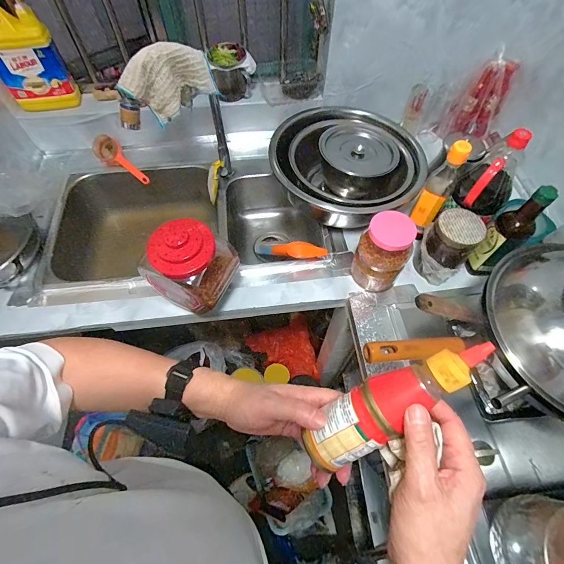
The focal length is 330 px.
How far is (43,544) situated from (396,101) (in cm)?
110.2

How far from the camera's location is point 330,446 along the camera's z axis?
0.293m

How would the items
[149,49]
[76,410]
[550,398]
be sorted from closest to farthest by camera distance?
[76,410] < [550,398] < [149,49]

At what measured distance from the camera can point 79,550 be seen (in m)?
0.208

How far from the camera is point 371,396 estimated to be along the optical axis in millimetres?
288

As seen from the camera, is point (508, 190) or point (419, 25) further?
point (419, 25)

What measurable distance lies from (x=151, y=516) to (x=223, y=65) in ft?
3.218

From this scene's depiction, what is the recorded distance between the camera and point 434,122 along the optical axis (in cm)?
96.8

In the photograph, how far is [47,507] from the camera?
0.209 meters

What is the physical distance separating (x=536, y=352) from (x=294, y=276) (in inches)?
18.84

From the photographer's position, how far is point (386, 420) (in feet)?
0.899

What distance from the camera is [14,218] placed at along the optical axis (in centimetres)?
74.9

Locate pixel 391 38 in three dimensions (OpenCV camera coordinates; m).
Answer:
(0.266, -0.594, 0.793)

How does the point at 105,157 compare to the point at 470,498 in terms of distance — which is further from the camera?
the point at 105,157

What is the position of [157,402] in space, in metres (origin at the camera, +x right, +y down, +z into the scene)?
(-0.135, 0.130, 0.351)

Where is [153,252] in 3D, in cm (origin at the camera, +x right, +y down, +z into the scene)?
(-22.8, -5.2, 57.6)

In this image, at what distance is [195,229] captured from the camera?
60.3cm

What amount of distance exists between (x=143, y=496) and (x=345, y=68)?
99.2 centimetres

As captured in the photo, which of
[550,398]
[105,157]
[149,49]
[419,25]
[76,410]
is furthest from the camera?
[105,157]

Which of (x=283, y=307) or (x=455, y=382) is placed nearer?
(x=455, y=382)

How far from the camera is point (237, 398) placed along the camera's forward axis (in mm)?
330

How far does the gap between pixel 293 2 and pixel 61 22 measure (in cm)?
68.9

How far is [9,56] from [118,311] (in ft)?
2.187
